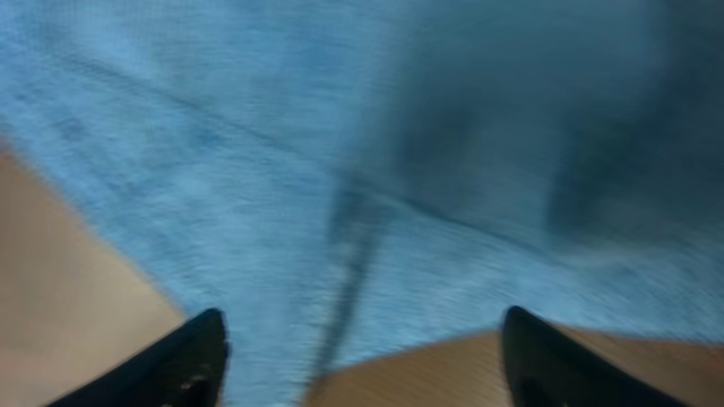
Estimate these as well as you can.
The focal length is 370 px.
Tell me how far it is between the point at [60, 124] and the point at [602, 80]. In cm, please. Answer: 20.2
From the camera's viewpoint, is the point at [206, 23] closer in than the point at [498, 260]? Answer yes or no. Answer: Yes
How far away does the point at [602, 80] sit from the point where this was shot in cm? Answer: 12.3
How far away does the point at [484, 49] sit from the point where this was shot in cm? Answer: 12.2
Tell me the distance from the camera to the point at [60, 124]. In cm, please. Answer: 14.4
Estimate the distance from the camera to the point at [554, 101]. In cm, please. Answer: 12.6
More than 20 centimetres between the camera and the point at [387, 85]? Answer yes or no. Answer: No
